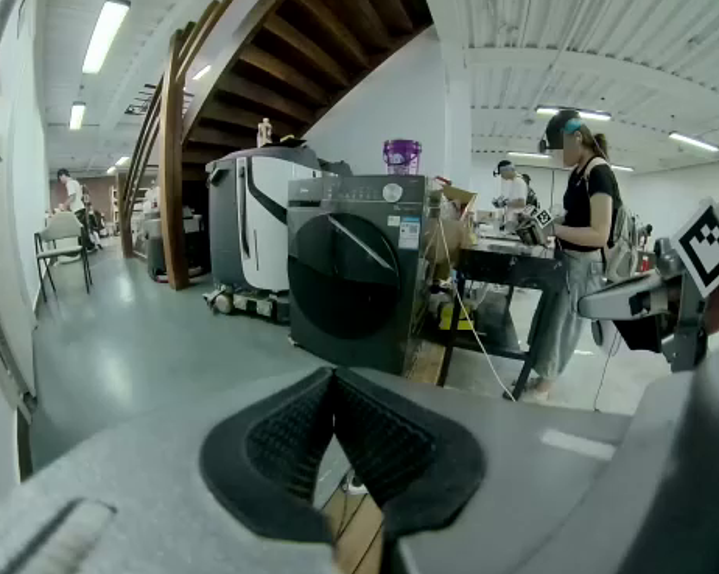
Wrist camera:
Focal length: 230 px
**Question:** Between point x=276, y=288 and the small sticker @ x=413, y=232, how far is it? Reply in plain English.
**Answer:** My estimate is 2.9 feet.

**Question:** Between point x=439, y=330 and the dark staircase @ x=302, y=49, how far is it? Reply in plain English.
**Answer:** My estimate is 7.2 feet.

**Question:** Between point x=520, y=75 and point x=203, y=147, how far is it? Reply in plain English.
**Answer:** My estimate is 12.8 feet.

**Question:** Between the washing machine @ x=355, y=273 and point x=372, y=63, how far is it? Reply in plain English.
**Answer:** My estimate is 7.2 feet.

